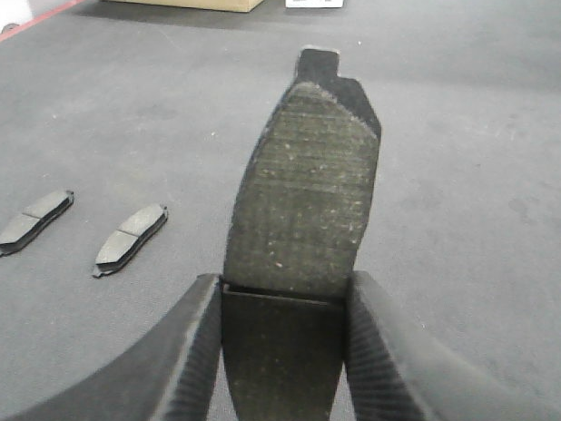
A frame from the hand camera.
closest between the spot at pixel column 64, row 120 and the spot at pixel column 516, row 150: The spot at pixel column 516, row 150.
depth at the spot at pixel column 456, row 332: 408 mm.
the spot at pixel column 63, row 84 z-depth: 833 mm.
the spot at pixel column 156, row 265 z distance from camera: 488 mm.
the spot at pixel column 555, row 84 depth (from camera): 740 mm.
the spot at pixel column 153, row 376 observed depth: 77 mm.
measured distance the spot at pixel column 156, row 265 to the spot at pixel column 64, row 120: 388 mm.
